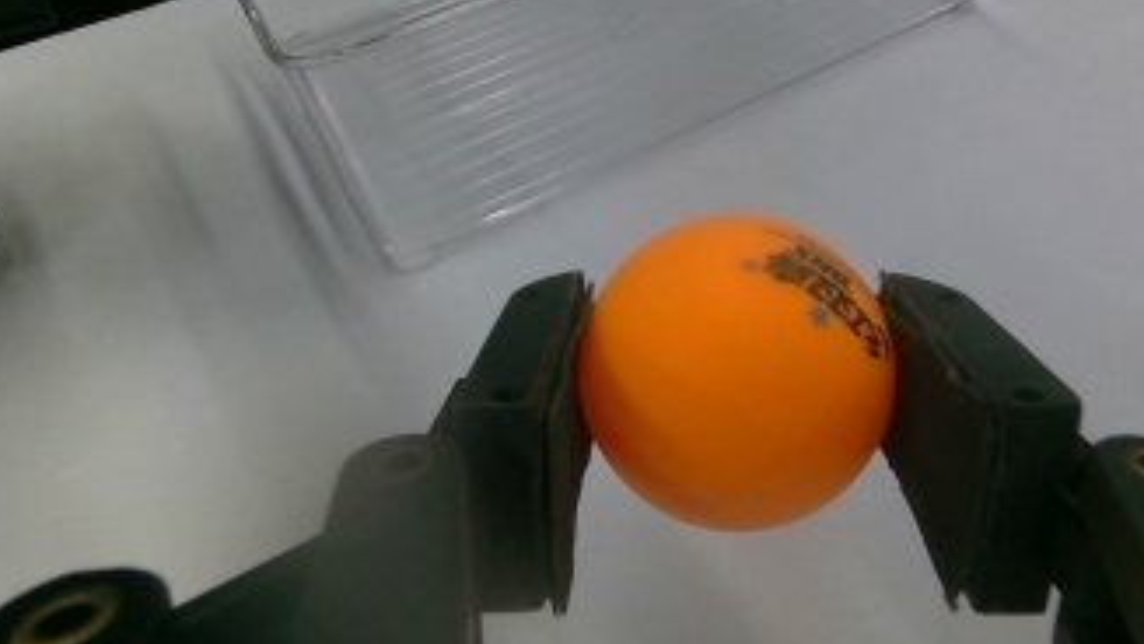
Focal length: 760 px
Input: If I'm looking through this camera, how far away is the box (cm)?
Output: 32.4
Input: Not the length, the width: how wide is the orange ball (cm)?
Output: 3.5
